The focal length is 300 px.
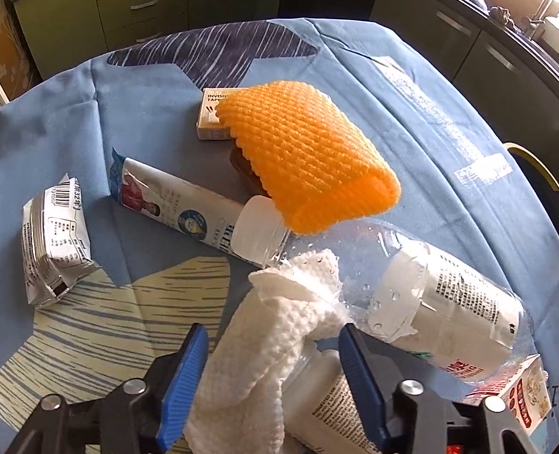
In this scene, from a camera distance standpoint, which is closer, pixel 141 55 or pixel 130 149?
pixel 130 149

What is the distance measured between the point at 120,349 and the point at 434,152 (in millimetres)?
307

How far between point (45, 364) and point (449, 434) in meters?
0.21

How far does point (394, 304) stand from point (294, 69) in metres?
0.26

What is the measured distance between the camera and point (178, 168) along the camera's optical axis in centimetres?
20.8

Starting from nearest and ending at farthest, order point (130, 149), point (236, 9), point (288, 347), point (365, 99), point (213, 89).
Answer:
point (288, 347), point (130, 149), point (213, 89), point (365, 99), point (236, 9)

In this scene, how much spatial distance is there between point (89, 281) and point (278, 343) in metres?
0.14

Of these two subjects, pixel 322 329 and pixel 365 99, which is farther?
pixel 365 99

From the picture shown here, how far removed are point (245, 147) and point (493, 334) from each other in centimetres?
15.7

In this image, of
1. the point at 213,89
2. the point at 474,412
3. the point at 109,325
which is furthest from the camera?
the point at 213,89

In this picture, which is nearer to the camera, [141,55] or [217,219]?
[217,219]

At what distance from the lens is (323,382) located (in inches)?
4.33

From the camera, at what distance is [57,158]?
0.661 ft

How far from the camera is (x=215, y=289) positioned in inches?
6.65

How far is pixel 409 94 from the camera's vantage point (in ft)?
0.99

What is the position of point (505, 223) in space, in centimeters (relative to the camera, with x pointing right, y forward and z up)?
(22.3, 23.0, 1.0)

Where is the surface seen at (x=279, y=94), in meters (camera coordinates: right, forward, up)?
(0.001, 0.172, 0.083)

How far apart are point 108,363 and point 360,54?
1.314 feet

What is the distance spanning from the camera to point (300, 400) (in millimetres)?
105

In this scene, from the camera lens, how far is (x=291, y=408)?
105mm

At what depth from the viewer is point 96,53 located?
3.850ft

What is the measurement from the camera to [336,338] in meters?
0.16

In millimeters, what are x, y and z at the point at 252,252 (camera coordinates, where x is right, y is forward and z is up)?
(-13, 144, -12)
